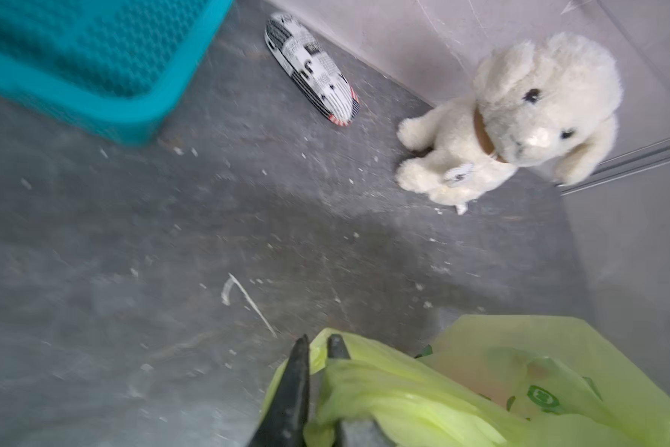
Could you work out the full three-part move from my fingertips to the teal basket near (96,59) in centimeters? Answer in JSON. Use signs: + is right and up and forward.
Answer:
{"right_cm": -20.9, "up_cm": 10.0, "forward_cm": 21.1}
